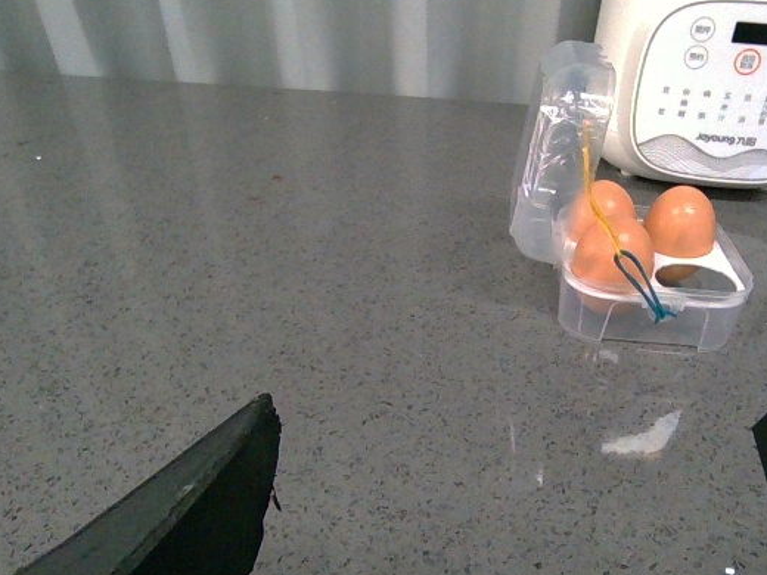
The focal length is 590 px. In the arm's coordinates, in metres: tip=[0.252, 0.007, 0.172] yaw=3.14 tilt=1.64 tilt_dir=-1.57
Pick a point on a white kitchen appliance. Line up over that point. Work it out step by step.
White kitchen appliance: pixel (739, 58)
Spot straight below the gripper: below the image
Offset right in the image ≈ 0.198 m
Offset up in the image ≈ 0.392 m
Image right, in the arm's axes = (cos(yaw), sin(yaw)) = (cos(3.14), sin(3.14)) = (-1.000, 0.002)
Image up, in the arm's axes = (-sin(yaw), cos(yaw)) = (-0.002, -1.000)
Move = offset right · image right + offset up · image up = 0.198 · (-1.000, 0.002) + 0.392 · (-0.002, -1.000) = (-0.199, -0.392) m
Goal = tip + move = (0.252, 0.007) + (-0.199, -0.392) = (0.053, -0.385) m
Distance to move = √((-0.199)² + (-0.392)²) = 0.440 m
Already lined up (within 0.02 m)? 0.440 ≥ 0.02, so no
